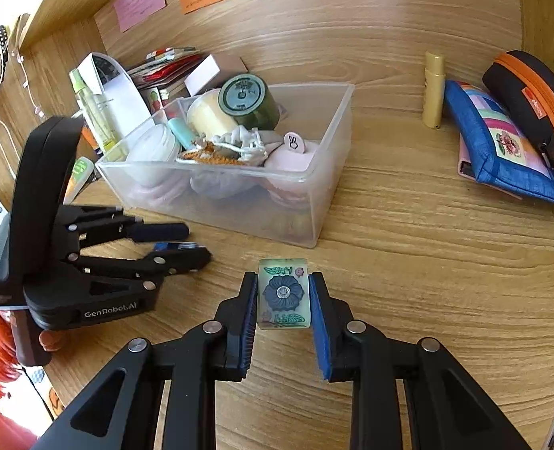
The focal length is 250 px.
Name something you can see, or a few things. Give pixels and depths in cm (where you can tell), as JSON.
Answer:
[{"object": "blue pouch", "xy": [500, 146]}, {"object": "yellow tube", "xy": [432, 89], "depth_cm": 21.9}, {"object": "clear plastic bin", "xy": [324, 177]}, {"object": "green jar", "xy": [247, 99], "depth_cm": 17.1}, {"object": "tabletop", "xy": [424, 273], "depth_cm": 14.7}, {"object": "pink case", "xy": [294, 153], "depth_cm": 19.5}]

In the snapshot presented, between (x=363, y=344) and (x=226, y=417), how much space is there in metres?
0.105

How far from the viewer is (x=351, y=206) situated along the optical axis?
0.204m

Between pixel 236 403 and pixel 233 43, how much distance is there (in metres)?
0.446

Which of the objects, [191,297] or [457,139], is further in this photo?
[457,139]

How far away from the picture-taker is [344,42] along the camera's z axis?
0.854 feet

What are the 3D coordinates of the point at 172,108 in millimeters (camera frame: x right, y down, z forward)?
(-152, -168, 305)

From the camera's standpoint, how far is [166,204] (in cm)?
22.7

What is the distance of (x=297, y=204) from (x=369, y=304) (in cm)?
7.9

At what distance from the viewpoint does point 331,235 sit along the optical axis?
18.8 centimetres

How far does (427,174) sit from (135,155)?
306mm

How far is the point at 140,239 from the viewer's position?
183mm

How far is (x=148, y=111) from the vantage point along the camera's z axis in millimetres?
315

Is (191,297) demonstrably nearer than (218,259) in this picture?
Yes

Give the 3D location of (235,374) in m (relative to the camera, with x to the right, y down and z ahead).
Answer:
(-0.013, 0.046, 0.065)

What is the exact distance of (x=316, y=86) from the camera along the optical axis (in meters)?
0.226

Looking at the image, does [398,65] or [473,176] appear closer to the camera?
[473,176]

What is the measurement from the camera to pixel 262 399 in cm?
11.7
